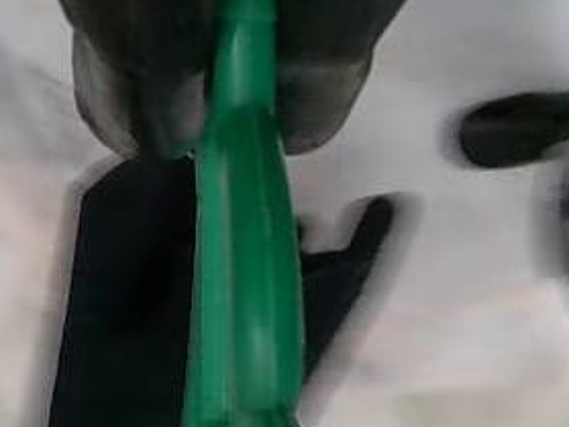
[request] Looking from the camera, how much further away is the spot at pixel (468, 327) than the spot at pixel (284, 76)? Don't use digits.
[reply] Eighty-two centimetres.
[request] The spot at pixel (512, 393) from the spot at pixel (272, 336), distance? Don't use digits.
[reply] Ninety centimetres.
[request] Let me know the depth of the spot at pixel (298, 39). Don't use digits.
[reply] Seven centimetres.
